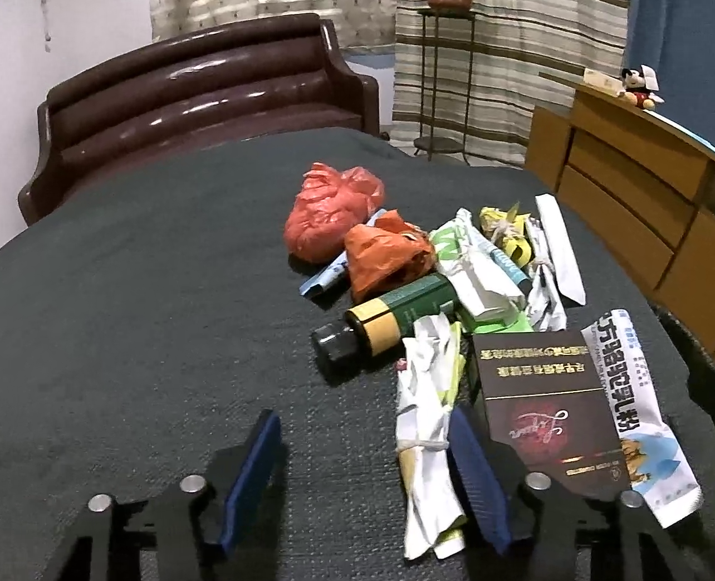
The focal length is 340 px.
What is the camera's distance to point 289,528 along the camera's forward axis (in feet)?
0.293

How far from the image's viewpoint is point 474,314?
0.137m

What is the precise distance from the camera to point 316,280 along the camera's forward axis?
16.7 cm

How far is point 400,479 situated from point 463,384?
45mm

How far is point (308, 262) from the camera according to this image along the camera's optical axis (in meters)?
0.196

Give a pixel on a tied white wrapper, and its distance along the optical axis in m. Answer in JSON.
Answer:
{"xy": [429, 435], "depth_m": 0.100}

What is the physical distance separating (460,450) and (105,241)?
33.4cm

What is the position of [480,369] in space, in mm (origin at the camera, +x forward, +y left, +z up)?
(109, -42, -26)

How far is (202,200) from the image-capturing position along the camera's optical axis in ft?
0.969

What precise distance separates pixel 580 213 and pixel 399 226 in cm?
139.8

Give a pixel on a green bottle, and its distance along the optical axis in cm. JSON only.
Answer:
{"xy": [387, 312], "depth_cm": 13.3}

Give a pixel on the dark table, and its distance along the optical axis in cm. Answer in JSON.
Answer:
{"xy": [137, 318], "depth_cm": 17.2}

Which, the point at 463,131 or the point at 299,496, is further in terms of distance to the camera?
the point at 463,131

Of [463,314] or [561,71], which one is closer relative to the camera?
[463,314]

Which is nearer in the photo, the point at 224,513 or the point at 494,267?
the point at 224,513

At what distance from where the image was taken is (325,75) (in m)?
1.700

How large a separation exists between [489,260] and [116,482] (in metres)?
0.191

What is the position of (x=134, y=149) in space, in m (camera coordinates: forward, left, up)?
(1.452, 1.195, 0.799)

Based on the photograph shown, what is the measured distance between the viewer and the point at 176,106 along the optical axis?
4.961ft

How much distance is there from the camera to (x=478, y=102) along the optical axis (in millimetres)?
1641

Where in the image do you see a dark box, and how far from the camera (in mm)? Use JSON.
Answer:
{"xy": [543, 401], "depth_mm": 96}
